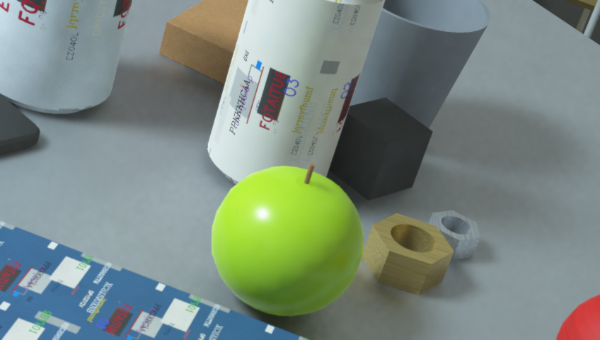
Any idea how far the block at (379, 149) is from point (53, 81), in cm?
Answer:
18.1 cm
What depth would a depth sensor at the camera report for the block at (379, 149), in cm?
Answer:
80.9 cm
What's the camera's distance to the nut at (407, 253), in cm?
Answer:
74.8 cm
Which one is closer up, point (53, 81) or point (133, 15)?
Answer:
point (53, 81)
